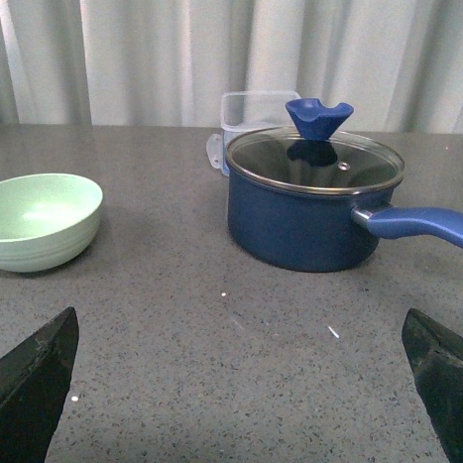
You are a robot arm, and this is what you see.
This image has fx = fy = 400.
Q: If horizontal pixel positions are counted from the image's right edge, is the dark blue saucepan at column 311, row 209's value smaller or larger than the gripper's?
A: smaller
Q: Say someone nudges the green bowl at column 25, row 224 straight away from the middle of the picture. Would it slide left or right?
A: left
